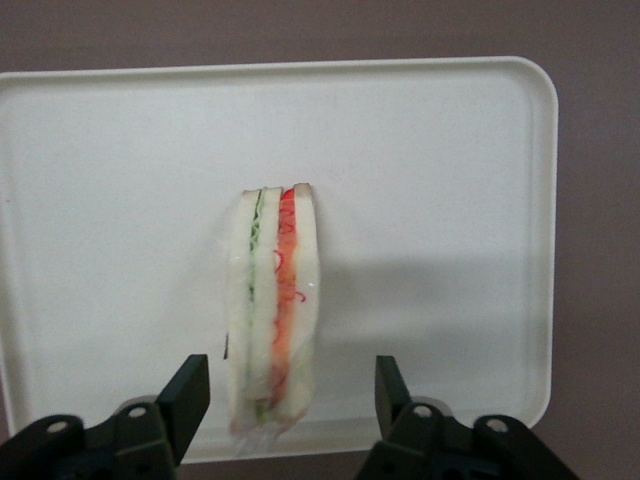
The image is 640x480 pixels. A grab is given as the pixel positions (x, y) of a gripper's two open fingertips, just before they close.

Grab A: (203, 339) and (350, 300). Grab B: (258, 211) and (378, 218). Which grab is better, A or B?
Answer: A

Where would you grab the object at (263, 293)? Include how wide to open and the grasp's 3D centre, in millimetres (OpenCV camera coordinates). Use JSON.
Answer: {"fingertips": [[213, 303], [337, 300]], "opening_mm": 70, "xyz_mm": [-27, 32, 222]}

